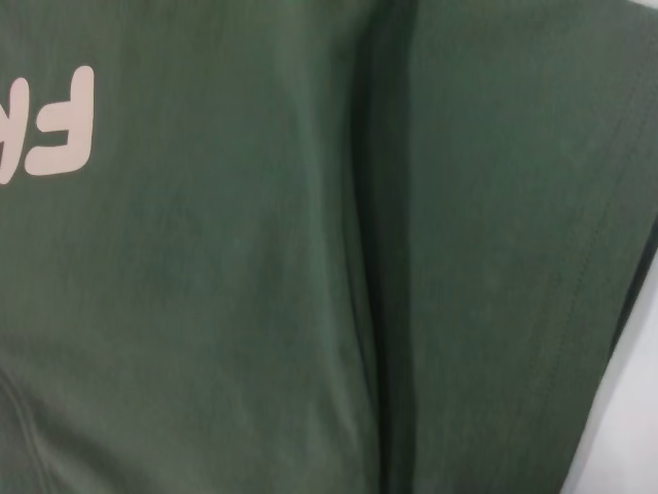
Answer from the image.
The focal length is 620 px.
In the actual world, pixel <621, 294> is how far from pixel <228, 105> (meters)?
roughly 0.157 m
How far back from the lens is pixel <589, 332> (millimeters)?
roughly 193 mm
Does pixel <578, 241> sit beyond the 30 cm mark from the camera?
no
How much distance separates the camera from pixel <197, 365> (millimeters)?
roughly 238 mm
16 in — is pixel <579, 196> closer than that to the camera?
yes
